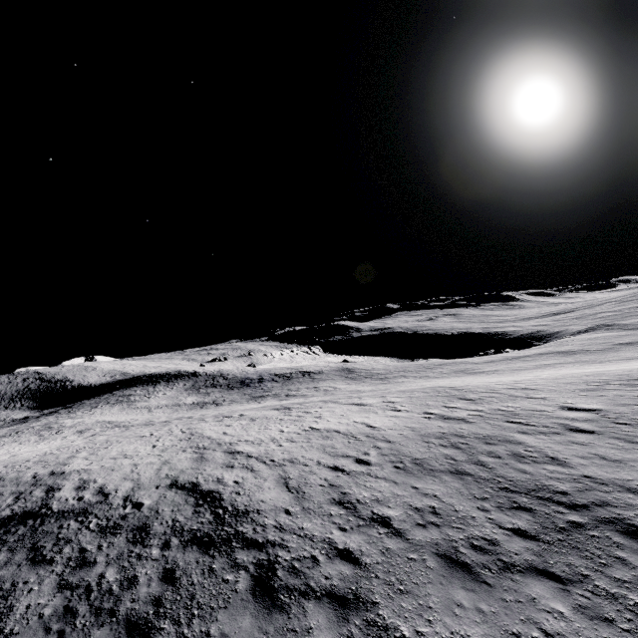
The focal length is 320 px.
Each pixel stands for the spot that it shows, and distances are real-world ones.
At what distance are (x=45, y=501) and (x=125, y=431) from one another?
23.3 m

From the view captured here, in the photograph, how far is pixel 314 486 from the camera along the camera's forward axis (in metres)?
10.4

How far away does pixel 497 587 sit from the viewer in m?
6.15

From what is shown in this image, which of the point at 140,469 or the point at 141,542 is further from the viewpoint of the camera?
the point at 140,469

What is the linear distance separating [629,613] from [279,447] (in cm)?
1110

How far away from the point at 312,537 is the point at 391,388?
1409 inches

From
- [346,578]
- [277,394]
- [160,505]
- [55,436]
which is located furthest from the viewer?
[277,394]

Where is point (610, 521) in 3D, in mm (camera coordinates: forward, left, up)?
(7492, -6848, -4765)

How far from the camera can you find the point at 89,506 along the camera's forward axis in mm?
10562

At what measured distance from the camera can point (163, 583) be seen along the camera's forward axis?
23.4 feet

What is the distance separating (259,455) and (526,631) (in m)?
10.0

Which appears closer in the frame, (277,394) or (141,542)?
(141,542)

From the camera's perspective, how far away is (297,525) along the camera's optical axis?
338 inches

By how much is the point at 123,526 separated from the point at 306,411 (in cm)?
1280

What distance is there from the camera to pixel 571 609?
557 centimetres

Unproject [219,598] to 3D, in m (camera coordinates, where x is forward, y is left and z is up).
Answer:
(6.59, 2.05, -5.77)

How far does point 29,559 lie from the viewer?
833 centimetres

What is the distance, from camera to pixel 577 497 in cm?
848

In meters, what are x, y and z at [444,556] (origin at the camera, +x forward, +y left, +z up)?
(7.03, -2.76, -5.24)

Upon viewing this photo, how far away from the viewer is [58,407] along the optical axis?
7731 cm

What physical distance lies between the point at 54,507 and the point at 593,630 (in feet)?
47.7

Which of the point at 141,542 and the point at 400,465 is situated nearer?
the point at 141,542

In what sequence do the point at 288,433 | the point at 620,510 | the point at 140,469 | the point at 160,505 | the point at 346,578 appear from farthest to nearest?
the point at 288,433 → the point at 140,469 → the point at 160,505 → the point at 620,510 → the point at 346,578
